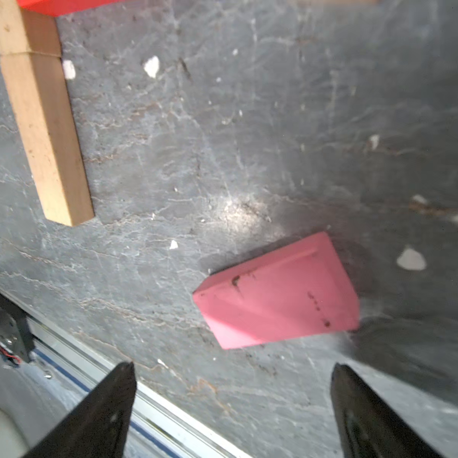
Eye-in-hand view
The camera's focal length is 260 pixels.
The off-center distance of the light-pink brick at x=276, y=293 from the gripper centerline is 0.5 inches to the right.
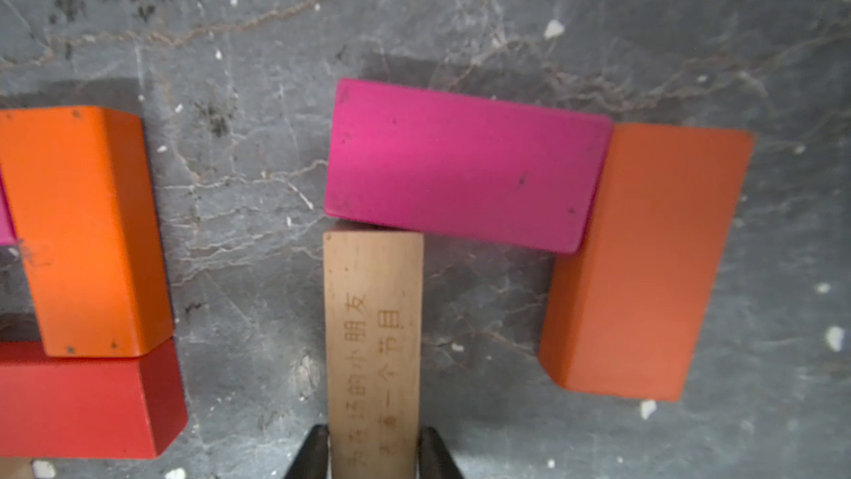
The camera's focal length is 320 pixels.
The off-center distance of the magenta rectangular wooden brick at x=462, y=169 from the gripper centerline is 0.7 inches to the right.
